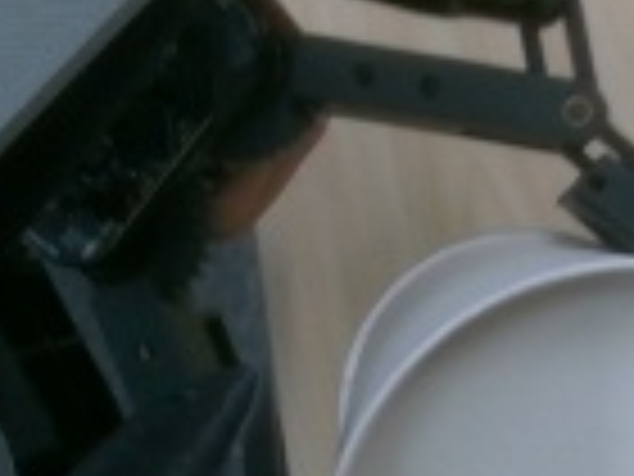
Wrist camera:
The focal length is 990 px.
Q1. which one closer to camera, the spot at 446,219 or the spot at 142,265? Answer in JSON.
A1. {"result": "spot at 142,265"}

Q2. From the camera's point of view, is the spot at 38,392 more than 8.7 cm away? Answer in JSON.
A2. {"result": true}

Q3. What distance is the spot at 160,432 from the camera at? Measure in cm. Answer in JSON.
A3. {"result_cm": 8.9}

Q4. From this vantage point, how far off is the spot at 332,43? Measure in cm. Answer in JSON.
A4. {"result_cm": 16.0}

Q5. Between the spot at 192,355 and the spot at 74,34, which is at greater depth? Answer in JSON.
A5. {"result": "spot at 192,355"}

